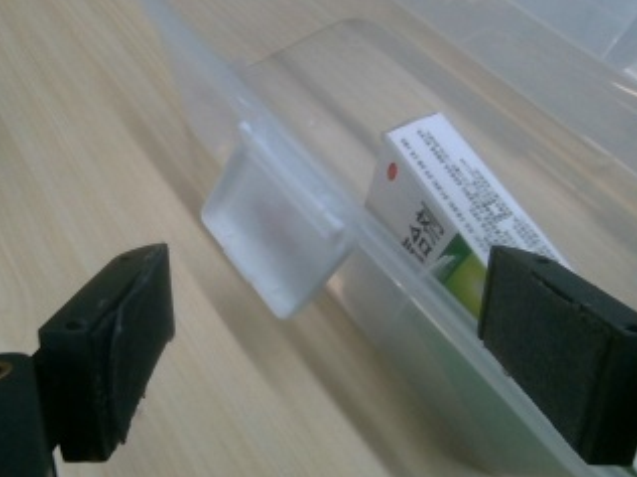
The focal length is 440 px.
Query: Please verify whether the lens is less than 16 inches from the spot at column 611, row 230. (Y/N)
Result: Y
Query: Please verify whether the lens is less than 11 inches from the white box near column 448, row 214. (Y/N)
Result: Y
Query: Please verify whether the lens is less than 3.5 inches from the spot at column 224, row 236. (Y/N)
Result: N
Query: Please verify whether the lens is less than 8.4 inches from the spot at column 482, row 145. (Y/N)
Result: N
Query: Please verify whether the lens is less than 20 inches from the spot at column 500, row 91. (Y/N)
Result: Y
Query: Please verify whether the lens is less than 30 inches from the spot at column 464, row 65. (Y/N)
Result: Y
